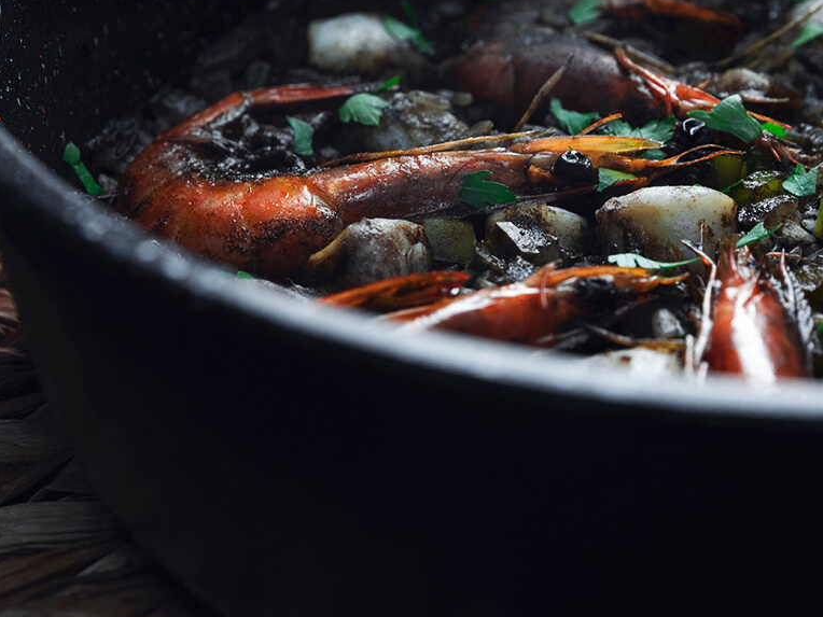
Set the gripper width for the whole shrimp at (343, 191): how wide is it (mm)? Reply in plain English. In reality, the whole shrimp at (343, 191) is 28 mm wide.
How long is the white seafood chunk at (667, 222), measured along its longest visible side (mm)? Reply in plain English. In real life, the white seafood chunk at (667, 222) is about 27 mm long.
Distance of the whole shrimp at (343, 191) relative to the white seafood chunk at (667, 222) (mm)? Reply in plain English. The straight-line distance between the white seafood chunk at (667, 222) and the whole shrimp at (343, 191) is 67 mm.
